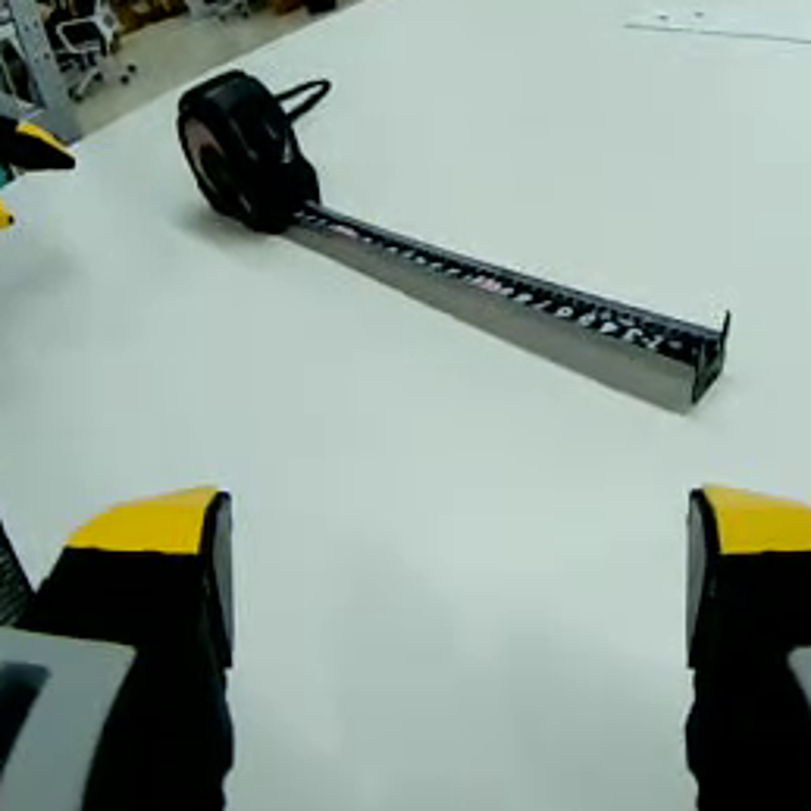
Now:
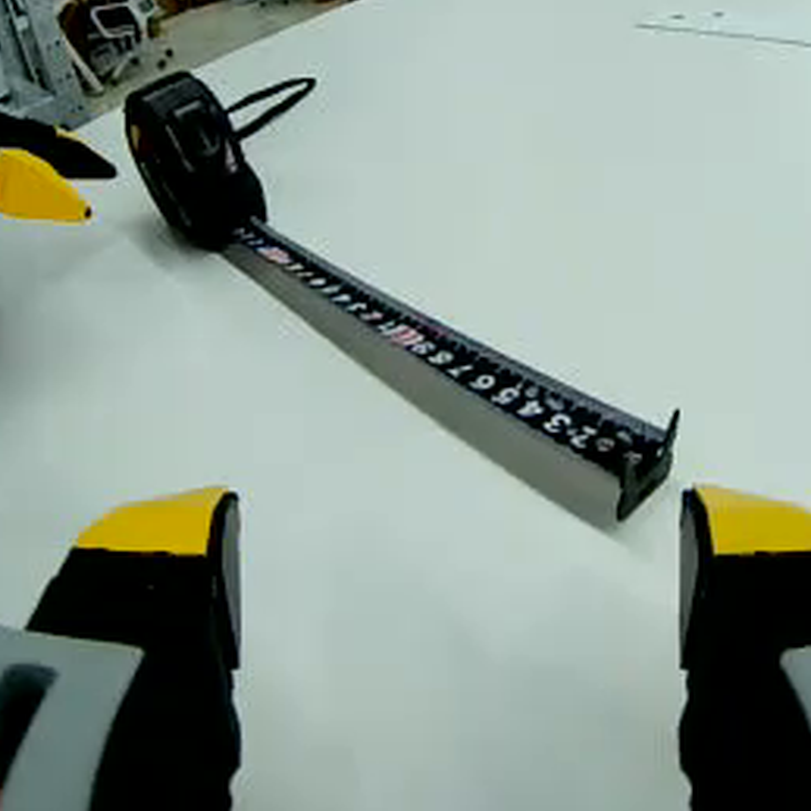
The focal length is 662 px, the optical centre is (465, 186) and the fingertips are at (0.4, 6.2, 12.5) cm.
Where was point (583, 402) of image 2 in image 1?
[649, 317]
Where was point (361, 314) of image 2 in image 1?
[440, 272]
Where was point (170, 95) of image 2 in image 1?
[231, 90]
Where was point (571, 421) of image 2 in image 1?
[642, 332]
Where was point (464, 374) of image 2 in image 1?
[546, 308]
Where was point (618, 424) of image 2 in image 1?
[680, 330]
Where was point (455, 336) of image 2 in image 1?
[529, 281]
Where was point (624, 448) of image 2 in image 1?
[689, 345]
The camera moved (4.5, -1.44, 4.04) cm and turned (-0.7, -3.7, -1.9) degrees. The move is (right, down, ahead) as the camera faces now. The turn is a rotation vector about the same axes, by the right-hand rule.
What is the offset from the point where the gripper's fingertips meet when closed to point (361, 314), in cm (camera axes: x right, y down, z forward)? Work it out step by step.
In image 1: (440, 272)
Lens distortion: small
Without the rotation = (440, 272) rotated by (0.7, 3.7, 1.9) degrees = (480, 264)
Parallax in x = 480 − 361 = 119 px
Pixels from centre = 480 − 465 = 15 px
Depth = (focal length × move right − pixels from centre × move ahead) / parallax = (662 × 4.5 − 15 × 4.04) / 119 = (2979 − 60.6) / 119 = 2918.4 / 119 = 24.5 cm
Right of the camera ≈ -3.9 cm
Down from the camera ≈ 4.9 cm
Offset = (right, down, depth) − fingertips = (-3.9, 4.9, 24.5) − (0.4, 6.2, 12.5) = (-4.3, -1.3, 12.0) cm
Would the fingertips close on that exact spot? no
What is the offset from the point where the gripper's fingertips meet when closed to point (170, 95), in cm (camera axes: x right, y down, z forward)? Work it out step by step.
In image 1: (231, 90)
Lens distortion: too large to triangulate
Depth by eye ≈ 31.4 cm
Right of the camera ≈ -15.1 cm
Down from the camera ≈ -4.7 cm
Offset = (right, down, depth) − fingertips = (-15.1, -4.7, 31.4) − (0.4, 6.2, 12.5) = (-15.5, -10.9, 18.9) cm
Would the fingertips close on that exact spot? no
